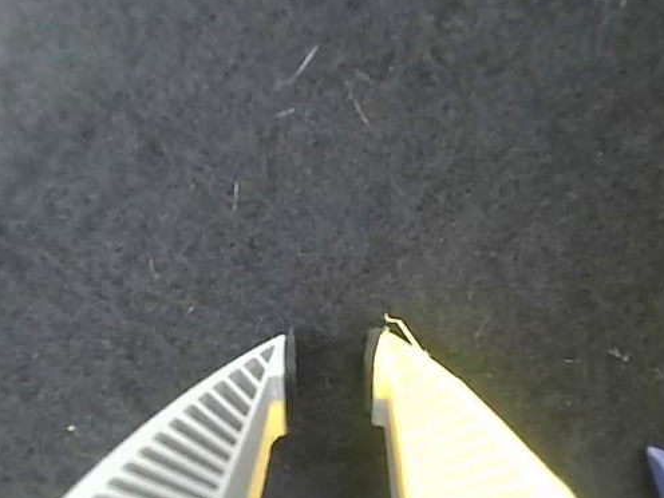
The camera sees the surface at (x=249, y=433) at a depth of 96 mm.
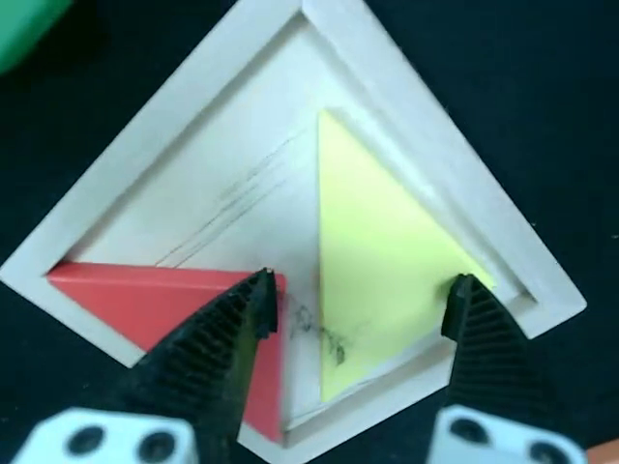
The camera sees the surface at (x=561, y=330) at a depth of 143 mm.
